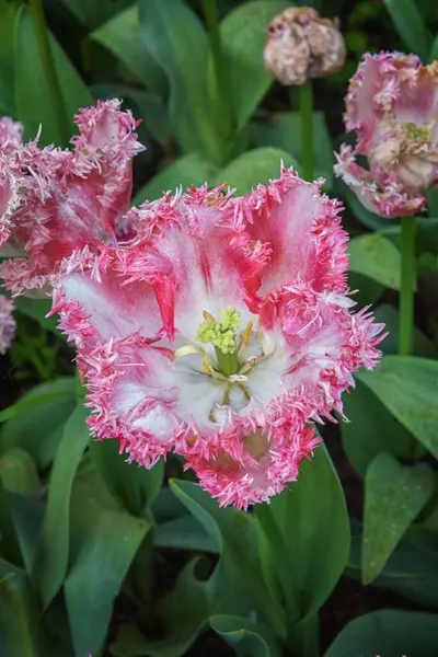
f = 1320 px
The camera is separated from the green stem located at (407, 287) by 61.8 cm.
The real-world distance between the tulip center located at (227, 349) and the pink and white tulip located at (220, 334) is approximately 0.6 cm.
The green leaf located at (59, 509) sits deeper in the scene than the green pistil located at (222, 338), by 10.0 cm.
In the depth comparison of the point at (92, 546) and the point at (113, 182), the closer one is the point at (113, 182).
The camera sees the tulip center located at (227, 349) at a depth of 48.4 cm.
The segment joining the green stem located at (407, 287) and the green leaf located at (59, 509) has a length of 19.0 cm.
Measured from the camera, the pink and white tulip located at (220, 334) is 48.5 cm away.
